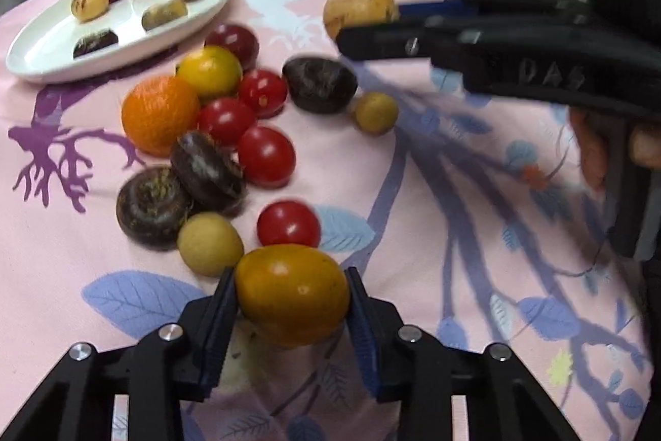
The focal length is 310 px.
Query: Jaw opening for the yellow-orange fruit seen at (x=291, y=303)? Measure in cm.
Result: 3.8
